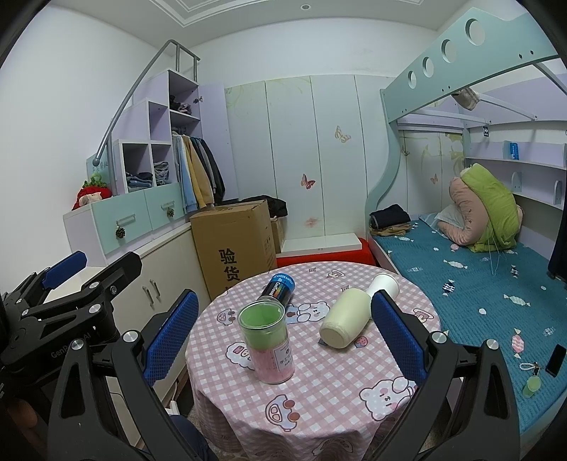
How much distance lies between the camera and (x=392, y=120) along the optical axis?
4.830ft

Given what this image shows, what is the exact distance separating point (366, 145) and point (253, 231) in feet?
4.052

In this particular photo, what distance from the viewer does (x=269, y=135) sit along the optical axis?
1.759 meters

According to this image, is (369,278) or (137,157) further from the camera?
(137,157)

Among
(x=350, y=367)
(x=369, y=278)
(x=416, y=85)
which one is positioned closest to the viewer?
(x=350, y=367)

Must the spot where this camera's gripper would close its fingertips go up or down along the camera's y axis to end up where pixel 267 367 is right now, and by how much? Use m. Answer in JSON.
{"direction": "down", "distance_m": 0.168}

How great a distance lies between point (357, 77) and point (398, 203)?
121.2cm

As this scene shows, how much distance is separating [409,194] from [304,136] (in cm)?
107.7

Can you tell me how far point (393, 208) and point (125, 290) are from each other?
1873 mm

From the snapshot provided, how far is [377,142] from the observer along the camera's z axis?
1.667 metres

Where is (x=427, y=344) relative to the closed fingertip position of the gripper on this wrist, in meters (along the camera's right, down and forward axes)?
(0.055, 0.008, -0.066)

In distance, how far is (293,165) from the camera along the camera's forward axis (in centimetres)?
181.5

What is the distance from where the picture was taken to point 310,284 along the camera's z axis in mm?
600

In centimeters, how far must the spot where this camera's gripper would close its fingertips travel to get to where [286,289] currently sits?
39.1

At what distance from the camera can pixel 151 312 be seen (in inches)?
33.87

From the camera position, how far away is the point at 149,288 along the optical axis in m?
0.882

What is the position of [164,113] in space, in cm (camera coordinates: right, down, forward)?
(-84.5, -82.8, 122.0)

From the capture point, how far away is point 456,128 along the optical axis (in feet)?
4.749

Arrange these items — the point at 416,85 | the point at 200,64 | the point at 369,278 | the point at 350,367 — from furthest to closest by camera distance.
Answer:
the point at 200,64 → the point at 416,85 → the point at 369,278 → the point at 350,367

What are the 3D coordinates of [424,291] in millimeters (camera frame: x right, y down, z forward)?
(666, 288, 855)

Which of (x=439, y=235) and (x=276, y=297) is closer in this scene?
(x=276, y=297)

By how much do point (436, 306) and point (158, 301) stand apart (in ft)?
4.248

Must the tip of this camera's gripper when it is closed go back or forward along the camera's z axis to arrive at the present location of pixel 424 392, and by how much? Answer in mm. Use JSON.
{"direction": "back", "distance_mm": 88}

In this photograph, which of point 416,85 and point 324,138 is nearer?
point 416,85

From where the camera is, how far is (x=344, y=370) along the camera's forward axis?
303 millimetres

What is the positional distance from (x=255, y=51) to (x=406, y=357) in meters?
2.299

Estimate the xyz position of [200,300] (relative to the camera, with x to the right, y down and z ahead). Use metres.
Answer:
(-0.549, 0.460, 1.327)
